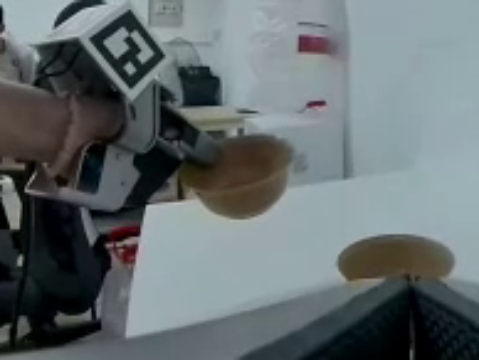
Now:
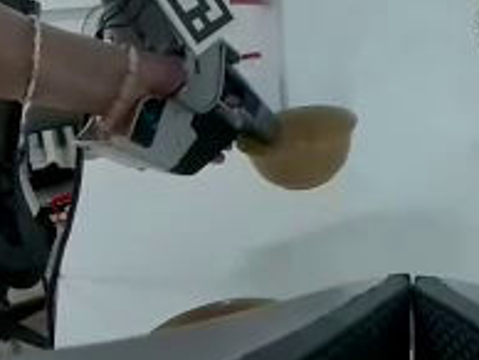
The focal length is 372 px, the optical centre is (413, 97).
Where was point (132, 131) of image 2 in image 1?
moved
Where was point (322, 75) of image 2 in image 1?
[388, 125]
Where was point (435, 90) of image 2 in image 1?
out of view
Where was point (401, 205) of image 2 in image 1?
out of view
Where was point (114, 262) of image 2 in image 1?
[184, 324]
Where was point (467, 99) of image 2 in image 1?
out of view
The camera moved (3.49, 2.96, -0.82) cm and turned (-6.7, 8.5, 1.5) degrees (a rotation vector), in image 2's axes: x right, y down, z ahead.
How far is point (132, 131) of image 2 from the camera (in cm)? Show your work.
Match in image 1: it moved, so can't triangulate
Depth: about 22.8 cm
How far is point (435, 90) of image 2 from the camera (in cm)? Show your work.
Match in image 1: out of view, so can't triangulate
Depth: about 71.1 cm
